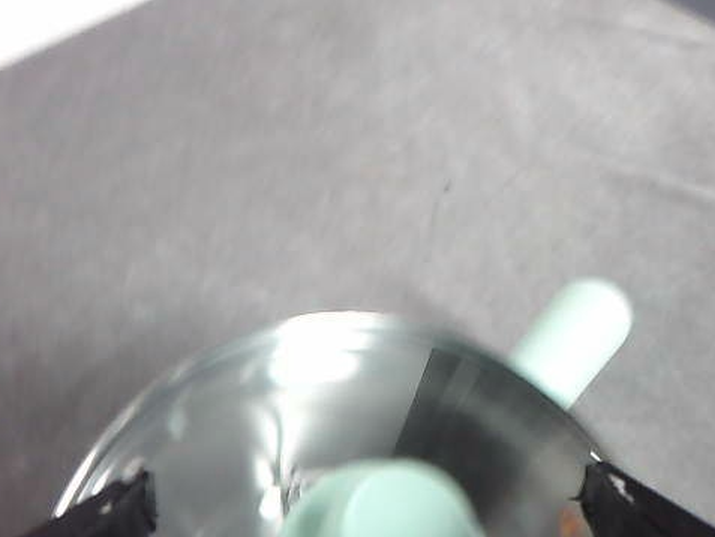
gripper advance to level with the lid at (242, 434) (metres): 0.07
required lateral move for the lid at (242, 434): left
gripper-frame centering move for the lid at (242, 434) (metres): left by 0.04 and down by 0.03
